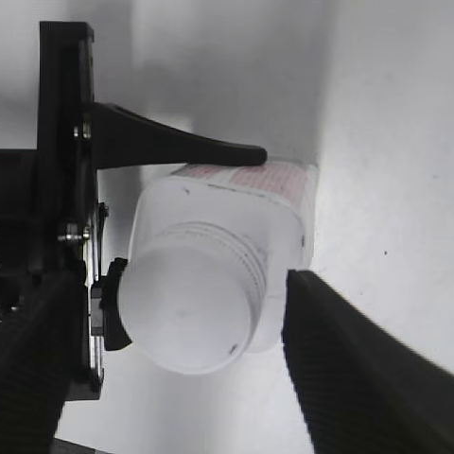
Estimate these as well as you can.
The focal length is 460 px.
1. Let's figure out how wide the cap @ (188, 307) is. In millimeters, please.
36
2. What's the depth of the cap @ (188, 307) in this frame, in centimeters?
12.3
